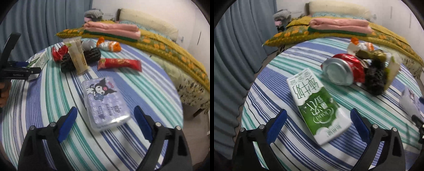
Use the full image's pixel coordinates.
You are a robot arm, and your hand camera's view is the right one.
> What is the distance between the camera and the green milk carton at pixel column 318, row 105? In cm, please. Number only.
10.2
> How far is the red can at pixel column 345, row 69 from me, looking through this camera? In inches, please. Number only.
5.0
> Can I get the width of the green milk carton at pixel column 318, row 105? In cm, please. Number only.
4.6
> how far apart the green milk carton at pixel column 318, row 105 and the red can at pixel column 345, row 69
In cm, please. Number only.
7.3
